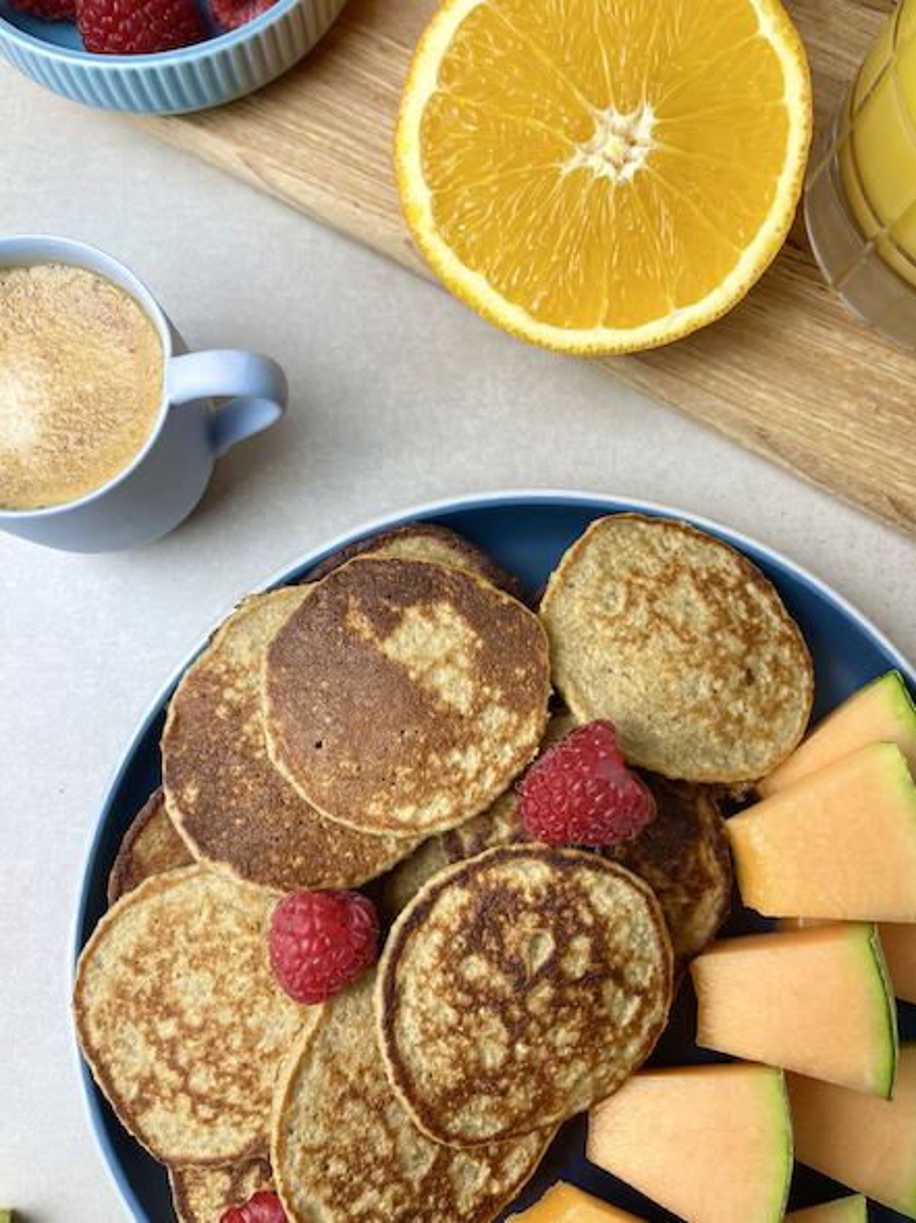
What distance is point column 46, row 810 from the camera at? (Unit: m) approx. 0.350m
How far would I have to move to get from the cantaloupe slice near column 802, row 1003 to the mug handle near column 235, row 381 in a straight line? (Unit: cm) approx. 16.6cm
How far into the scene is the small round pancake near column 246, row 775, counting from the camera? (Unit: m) approx. 0.316m
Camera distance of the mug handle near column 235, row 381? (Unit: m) approx. 0.295m
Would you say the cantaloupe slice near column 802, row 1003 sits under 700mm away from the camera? yes
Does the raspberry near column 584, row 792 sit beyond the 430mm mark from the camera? no
